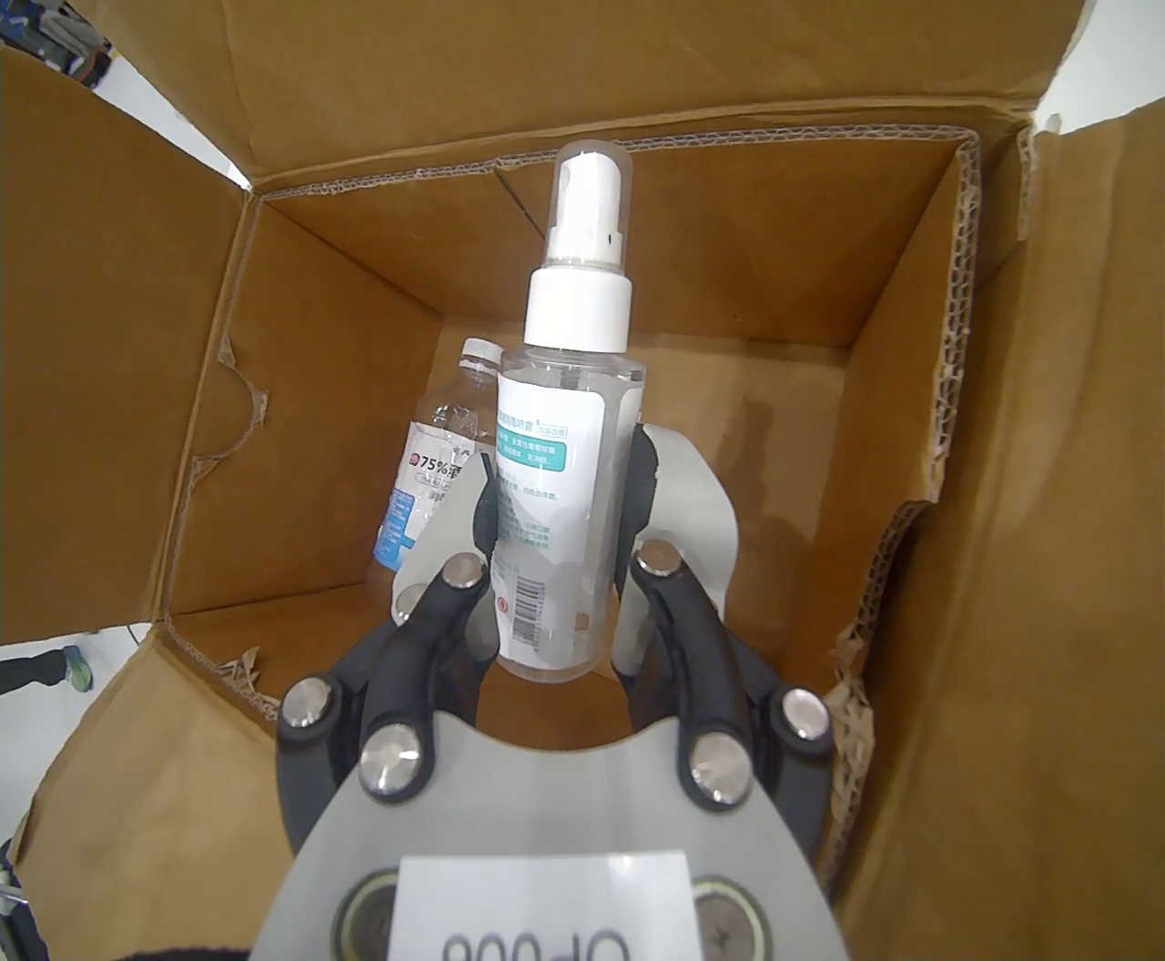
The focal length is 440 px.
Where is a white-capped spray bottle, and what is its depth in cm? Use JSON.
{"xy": [568, 395], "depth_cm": 10.1}
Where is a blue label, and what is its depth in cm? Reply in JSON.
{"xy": [535, 451], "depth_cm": 10.6}
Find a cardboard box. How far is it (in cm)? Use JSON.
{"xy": [220, 361], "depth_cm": 21.8}
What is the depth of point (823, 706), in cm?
6.3
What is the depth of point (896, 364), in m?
0.13
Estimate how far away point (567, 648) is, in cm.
12.3
